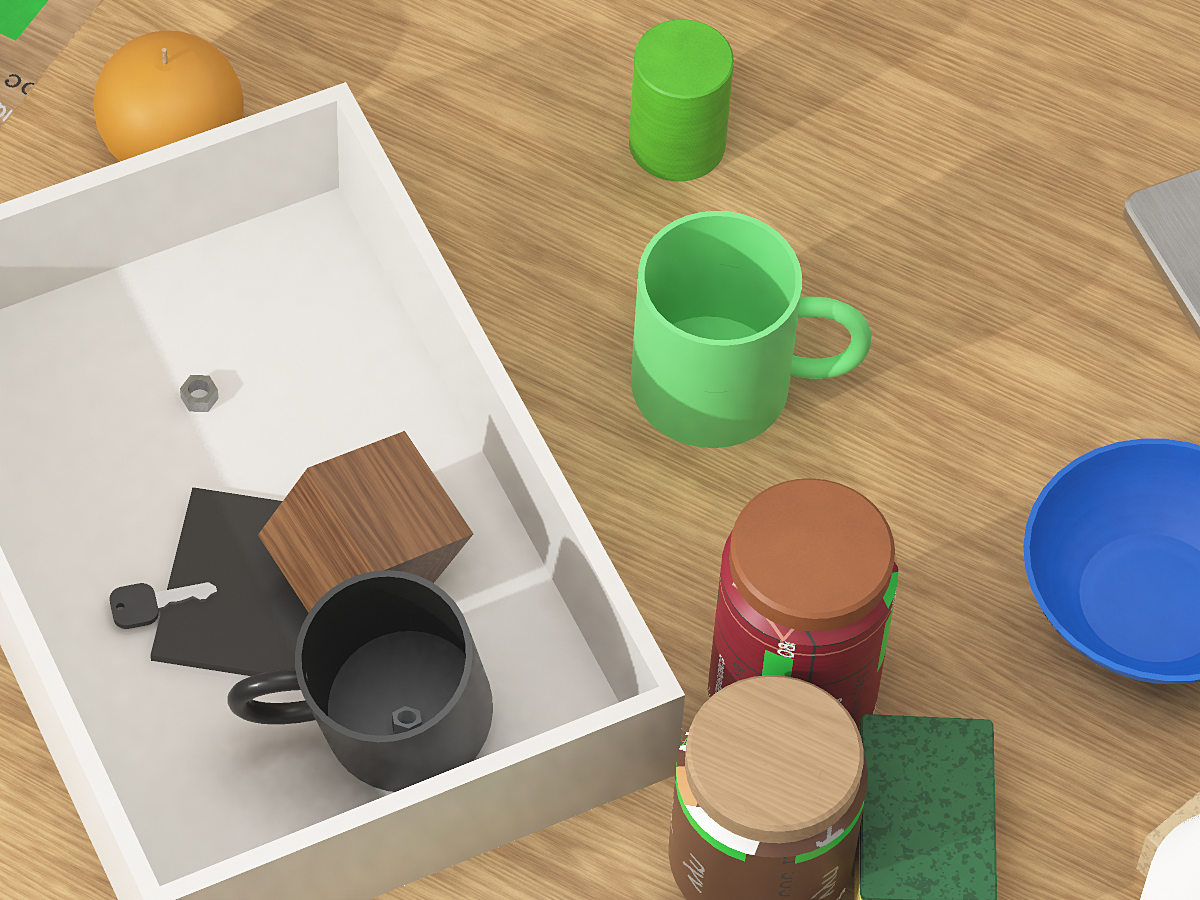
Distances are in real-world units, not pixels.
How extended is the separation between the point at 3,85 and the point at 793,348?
48.03 inches

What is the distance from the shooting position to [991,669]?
204.8 cm

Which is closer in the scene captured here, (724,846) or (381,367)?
(724,846)

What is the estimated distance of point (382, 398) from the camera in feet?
6.94

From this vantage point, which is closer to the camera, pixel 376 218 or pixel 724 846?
pixel 724 846

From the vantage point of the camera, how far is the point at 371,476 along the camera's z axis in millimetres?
2002

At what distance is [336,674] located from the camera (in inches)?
79.27

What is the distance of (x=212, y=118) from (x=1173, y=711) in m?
0.55

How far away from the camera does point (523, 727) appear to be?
2.02 metres

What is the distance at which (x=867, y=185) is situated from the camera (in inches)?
86.59

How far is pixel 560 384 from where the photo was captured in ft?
6.98

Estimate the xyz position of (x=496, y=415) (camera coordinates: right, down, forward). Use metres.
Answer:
(-0.049, -0.016, 2.051)

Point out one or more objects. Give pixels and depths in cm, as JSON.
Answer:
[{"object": "jar", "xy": [807, 592], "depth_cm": 190.8}, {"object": "nut", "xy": [199, 385], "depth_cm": 211.2}]

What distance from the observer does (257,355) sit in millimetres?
2127

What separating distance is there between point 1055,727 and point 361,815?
13.51 inches

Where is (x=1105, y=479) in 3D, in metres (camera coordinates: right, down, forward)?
(0.243, 0.014, 2.076)

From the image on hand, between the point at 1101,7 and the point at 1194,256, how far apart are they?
17.1cm

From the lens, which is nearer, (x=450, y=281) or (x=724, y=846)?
(x=724, y=846)
